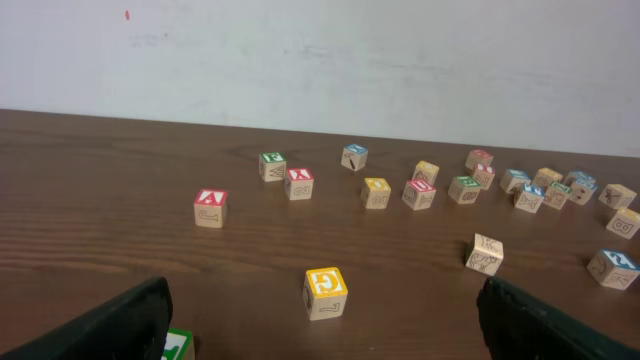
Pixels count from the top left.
the yellow-faced cube located at [325, 293] depth estimate: 27 centimeters
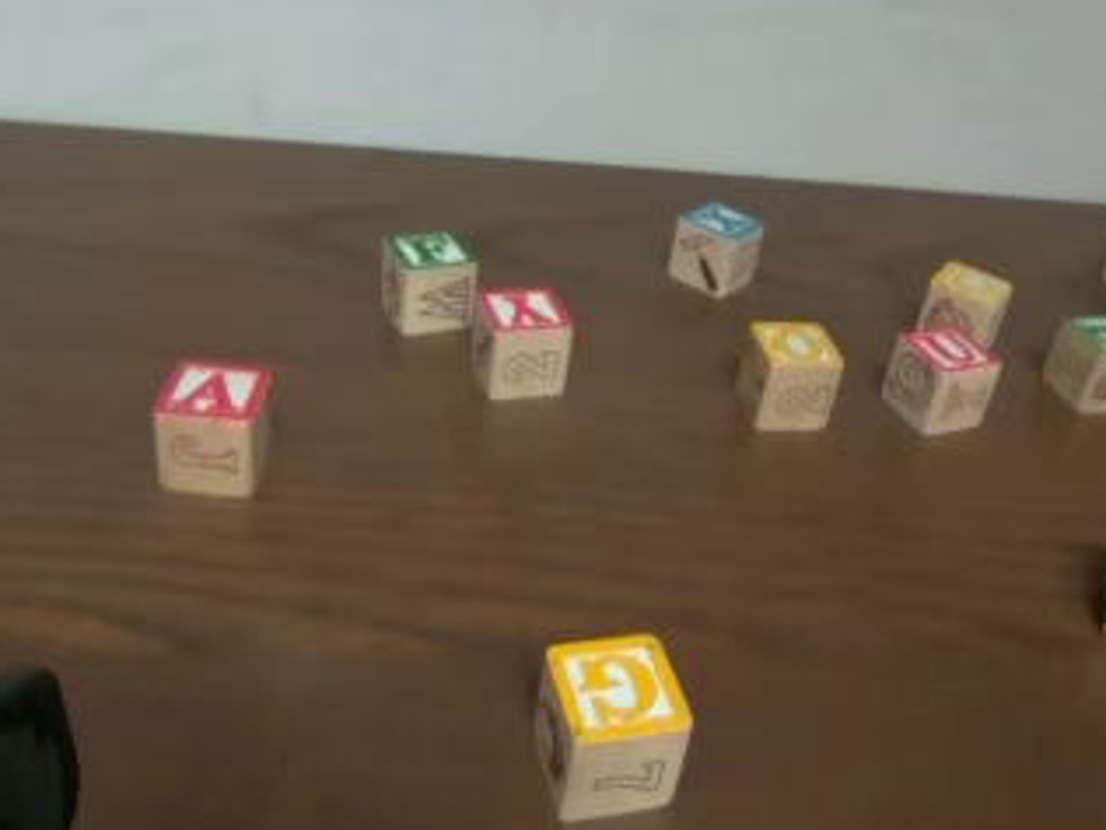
the yellow-faced cube located at [614, 726] depth estimate: 27 centimeters
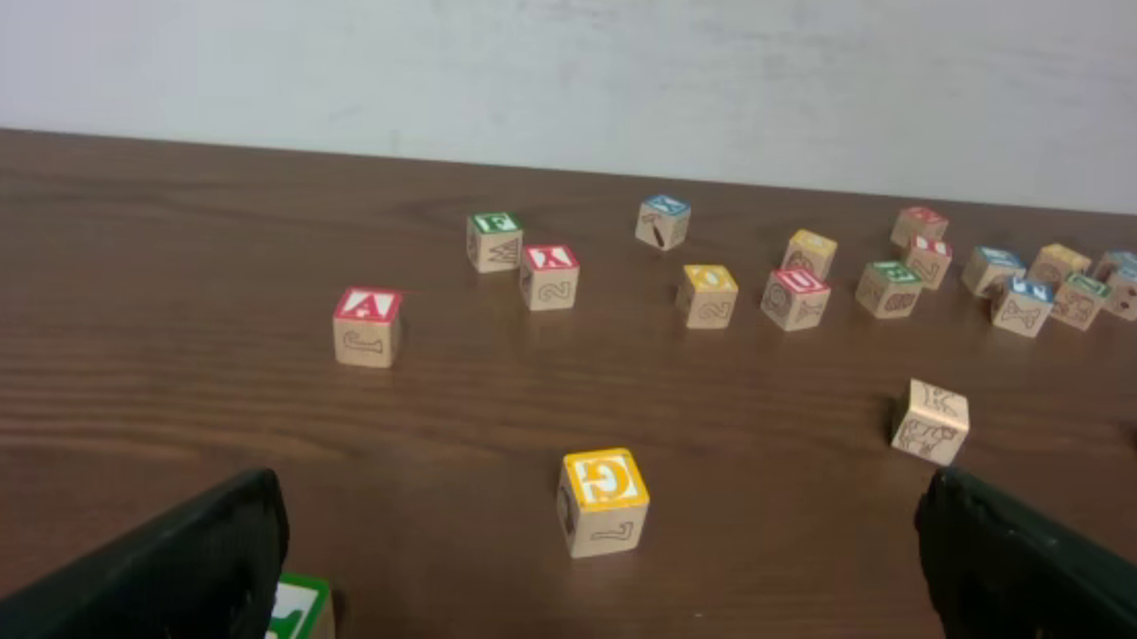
the yellow-faced cube located at [603, 502] depth estimate: 27 centimeters
